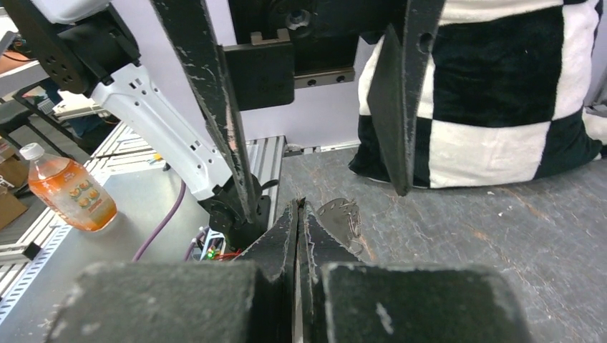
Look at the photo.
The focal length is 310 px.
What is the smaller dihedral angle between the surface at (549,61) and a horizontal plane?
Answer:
Around 76 deg.
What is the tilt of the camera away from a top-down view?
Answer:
Around 50 deg.
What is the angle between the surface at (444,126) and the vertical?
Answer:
Around 15 deg.
